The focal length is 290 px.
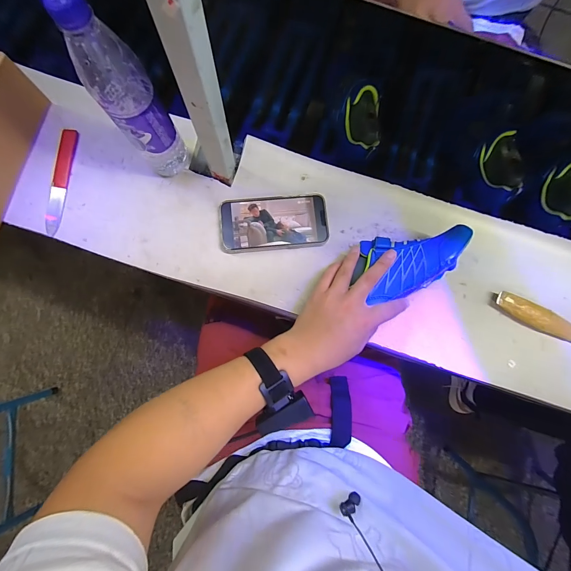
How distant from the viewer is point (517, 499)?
3.360 feet

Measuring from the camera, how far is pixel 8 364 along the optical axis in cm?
110.2

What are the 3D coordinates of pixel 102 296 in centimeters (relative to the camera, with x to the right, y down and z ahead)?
(-71.0, 4.3, 112.9)

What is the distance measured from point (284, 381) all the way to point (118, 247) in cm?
31.6

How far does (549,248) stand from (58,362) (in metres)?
1.463

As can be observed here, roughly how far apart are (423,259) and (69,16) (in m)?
0.429

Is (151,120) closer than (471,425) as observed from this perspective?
Yes

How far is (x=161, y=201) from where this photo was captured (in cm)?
44.6

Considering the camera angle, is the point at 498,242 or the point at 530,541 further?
the point at 530,541

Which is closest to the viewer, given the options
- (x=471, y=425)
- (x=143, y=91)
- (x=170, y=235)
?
(x=143, y=91)

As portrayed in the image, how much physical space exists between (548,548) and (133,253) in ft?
5.298

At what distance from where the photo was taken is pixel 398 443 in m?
0.514

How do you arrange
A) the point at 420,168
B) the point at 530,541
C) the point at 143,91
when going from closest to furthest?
the point at 143,91
the point at 420,168
the point at 530,541

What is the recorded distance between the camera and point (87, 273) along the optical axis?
112.6 centimetres

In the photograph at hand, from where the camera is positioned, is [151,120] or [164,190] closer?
[151,120]

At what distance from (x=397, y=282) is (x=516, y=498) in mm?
1198

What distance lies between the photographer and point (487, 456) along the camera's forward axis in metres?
1.080

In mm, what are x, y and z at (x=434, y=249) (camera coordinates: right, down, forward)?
(194, -47, 378)

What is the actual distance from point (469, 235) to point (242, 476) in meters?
0.450

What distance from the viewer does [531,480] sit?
1.096m

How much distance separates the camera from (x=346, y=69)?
0.550 m

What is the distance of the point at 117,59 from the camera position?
0.981ft

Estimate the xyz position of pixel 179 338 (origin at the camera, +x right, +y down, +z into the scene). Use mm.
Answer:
(-409, 203, 1123)
